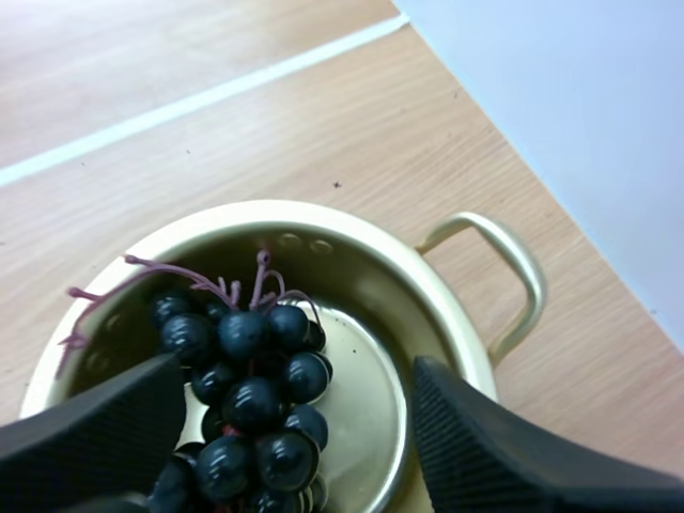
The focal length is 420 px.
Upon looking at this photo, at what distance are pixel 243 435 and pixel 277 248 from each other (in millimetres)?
78

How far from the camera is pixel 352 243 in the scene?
0.17 m

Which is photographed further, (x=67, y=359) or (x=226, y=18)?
(x=226, y=18)

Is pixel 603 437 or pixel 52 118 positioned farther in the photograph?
pixel 52 118

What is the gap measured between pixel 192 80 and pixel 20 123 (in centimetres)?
11.6

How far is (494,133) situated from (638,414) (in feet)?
0.61

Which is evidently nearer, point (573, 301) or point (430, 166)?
point (573, 301)

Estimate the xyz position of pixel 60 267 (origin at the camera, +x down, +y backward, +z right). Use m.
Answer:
(0.004, -0.237, -0.164)

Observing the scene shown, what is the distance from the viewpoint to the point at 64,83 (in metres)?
0.29

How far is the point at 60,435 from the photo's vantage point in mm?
68

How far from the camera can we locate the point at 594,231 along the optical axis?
9.51 inches

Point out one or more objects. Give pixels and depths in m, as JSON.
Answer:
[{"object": "pot", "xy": [469, 364], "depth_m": 0.146}, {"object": "grapes", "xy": [251, 397], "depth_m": 0.150}]

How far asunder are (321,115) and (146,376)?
0.23m

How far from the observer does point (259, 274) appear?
0.19 meters

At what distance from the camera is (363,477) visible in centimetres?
19.7

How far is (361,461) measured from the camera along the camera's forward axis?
199 millimetres

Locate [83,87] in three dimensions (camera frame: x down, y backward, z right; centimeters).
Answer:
(-12.2, -28.7, -18.3)

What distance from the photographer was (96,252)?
0.790ft
